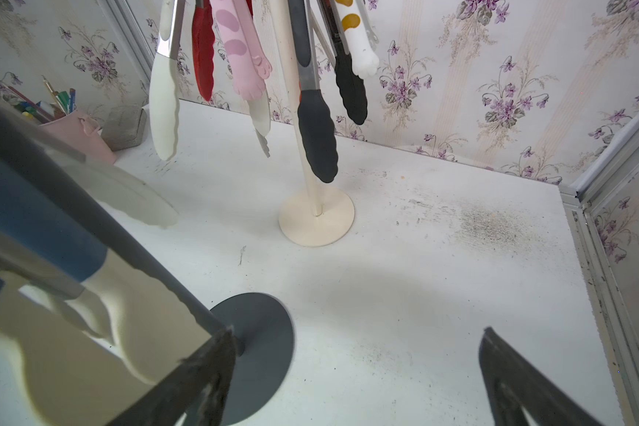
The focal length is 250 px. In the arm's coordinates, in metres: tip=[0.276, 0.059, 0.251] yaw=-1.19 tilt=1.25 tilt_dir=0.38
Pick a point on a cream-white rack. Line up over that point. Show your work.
Cream-white rack: at (316, 221)
Going straight down, the gripper lands at: (350, 425)
Gap right in the image ≈ -0.064 m
Gap up in the image ≈ 0.263 m
Image right, in the arm's axes = (cos(yaw), sin(yaw)) = (cos(-1.19), sin(-1.19)) = (0.372, -0.928)
Image up, in the arm's axes = (-sin(yaw), cos(yaw)) = (0.928, 0.372)
Move = gap right × image right + gap up × image up = -0.064 × (0.372, -0.928) + 0.263 × (0.928, 0.372) = (0.220, 0.157) m
Goal = tip + move = (0.276, 0.059) + (0.220, 0.157) = (0.496, 0.216) m
Distance to move = √(0.220² + 0.157²) = 0.270 m
Lined up already (within 0.02 m)? 0.270 ≥ 0.02, so no
